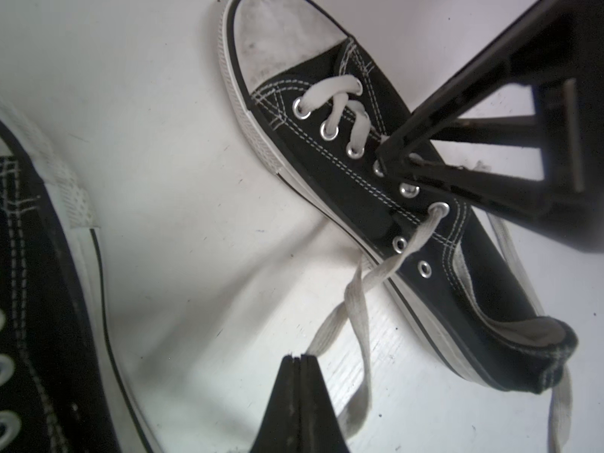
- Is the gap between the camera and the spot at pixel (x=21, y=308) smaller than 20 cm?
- Yep.
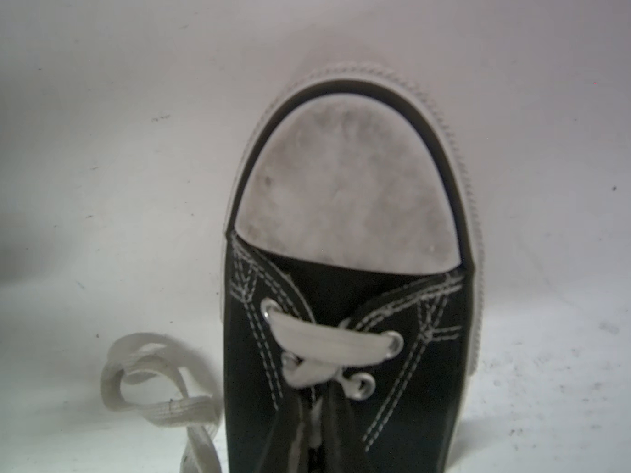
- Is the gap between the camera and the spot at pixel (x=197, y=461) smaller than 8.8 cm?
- Nope.
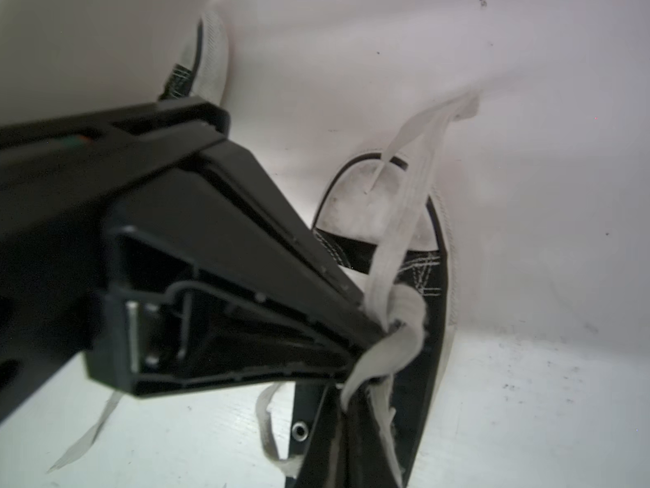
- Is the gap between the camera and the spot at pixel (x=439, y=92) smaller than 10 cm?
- Nope.
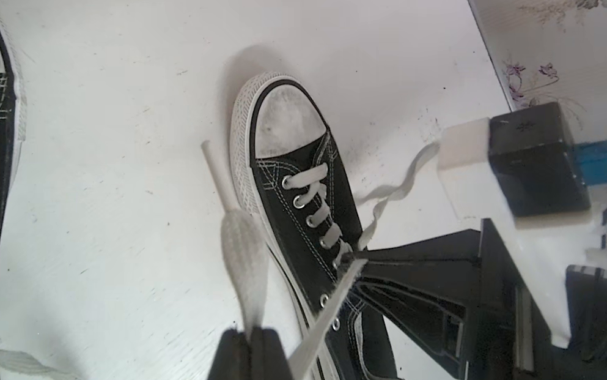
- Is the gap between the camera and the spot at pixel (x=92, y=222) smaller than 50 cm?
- Yep.
